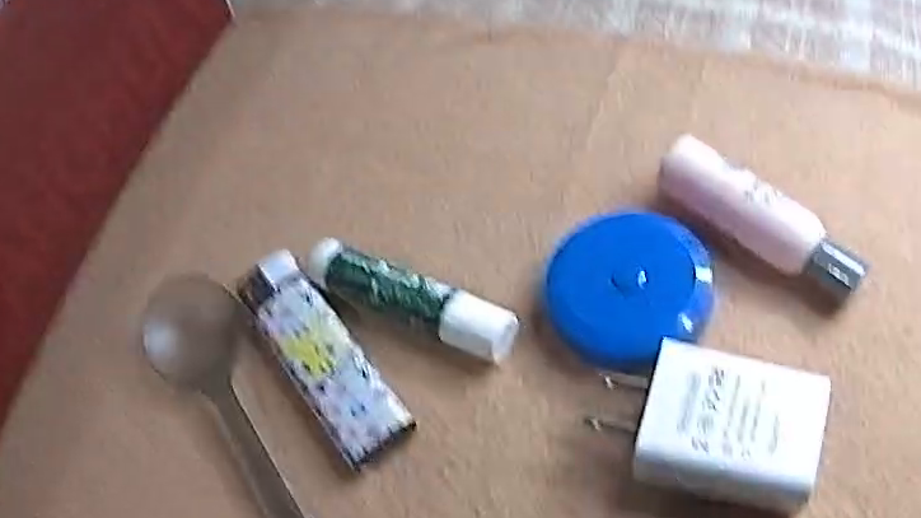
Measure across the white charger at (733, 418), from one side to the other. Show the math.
Real size ≈ 3.8 cm
Edge pixels: (715, 500), (748, 358)
Size in pixels = √((748 - 715)² + (500 - 358)²) = 146 px
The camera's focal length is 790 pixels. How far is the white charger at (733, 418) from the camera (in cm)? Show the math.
Depth = focal length × real size / size in pixels = 790 × 3.8 / 146 = 20.6 cm
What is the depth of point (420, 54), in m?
0.311
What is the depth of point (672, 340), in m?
0.218
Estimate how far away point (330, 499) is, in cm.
22.6
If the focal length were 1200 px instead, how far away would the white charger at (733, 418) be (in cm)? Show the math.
Depth = focal length × real size / size in pixels = 1200 × 3.8 / 146 = 31.2 cm
